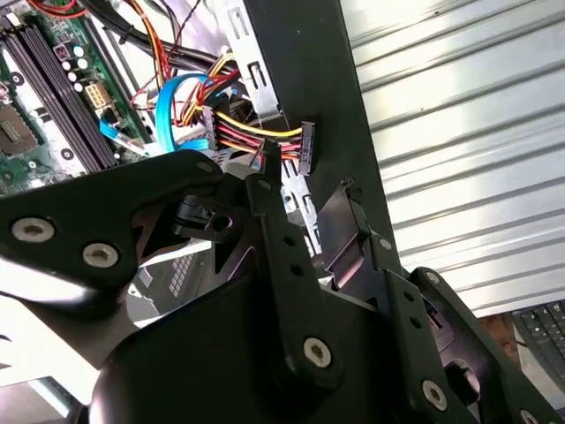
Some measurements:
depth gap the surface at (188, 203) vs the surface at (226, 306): 0.030 metres
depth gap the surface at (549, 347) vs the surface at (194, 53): 0.350 metres
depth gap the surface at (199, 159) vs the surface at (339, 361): 0.044 metres
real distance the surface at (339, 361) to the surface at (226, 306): 0.025 metres
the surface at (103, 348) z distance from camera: 0.061 metres
